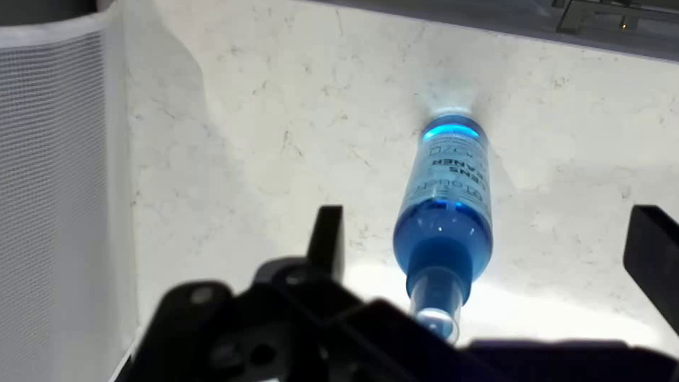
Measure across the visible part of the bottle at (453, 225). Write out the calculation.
Physical size ≈ 4.4 cm
Opposite edges: (400, 210), (492, 236)
Size in pixels = √((492 − 400)² + (236 − 210)²) = 96 px
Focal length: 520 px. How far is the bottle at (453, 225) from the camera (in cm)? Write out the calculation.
Distance = focal length × physical size ÷ size in pixels = 520 × 4.4 ÷ 96 = 23.8 cm
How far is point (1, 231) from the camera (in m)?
0.280
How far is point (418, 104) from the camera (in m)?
0.366
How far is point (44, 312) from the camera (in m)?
0.328
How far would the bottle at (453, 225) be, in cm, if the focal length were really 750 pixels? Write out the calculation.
Distance = focal length × physical size ÷ size in pixels = 750 × 4.4 ÷ 96 = 34.4 cm
